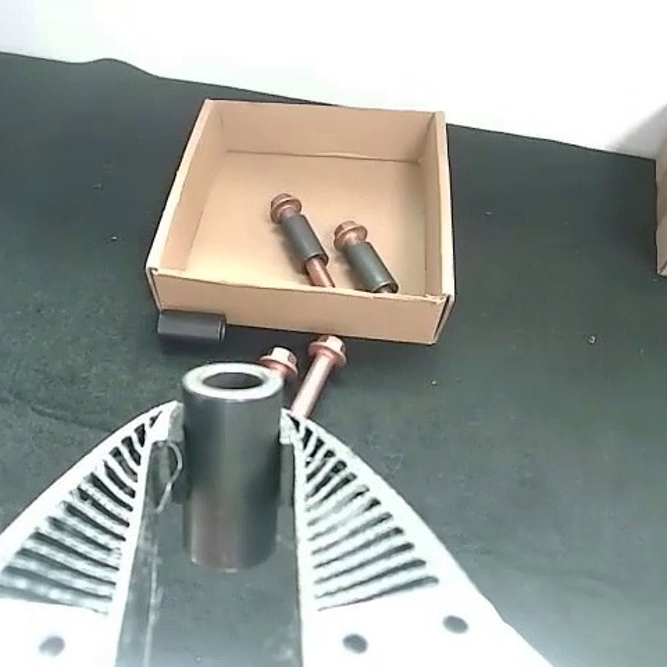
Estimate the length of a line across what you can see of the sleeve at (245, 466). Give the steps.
Real size ≈ 1.9 cm
Edges: (185, 466), (280, 466)
Apparent size = 280 − 185 = 95 px
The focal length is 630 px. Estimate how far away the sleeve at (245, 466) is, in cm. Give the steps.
Distance = focal length × real size ÷ apparent size = 630 × 1.9 ÷ 95 = 12.6 cm
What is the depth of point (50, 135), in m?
0.477
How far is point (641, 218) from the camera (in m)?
0.394
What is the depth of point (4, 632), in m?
0.075
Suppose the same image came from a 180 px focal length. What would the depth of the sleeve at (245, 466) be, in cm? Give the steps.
Distance = focal length × real size ÷ apparent size = 180 × 1.9 ÷ 95 = 3.6 cm
